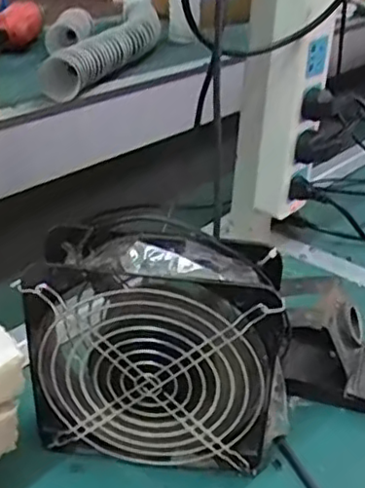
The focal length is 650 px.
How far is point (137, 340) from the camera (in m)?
0.385
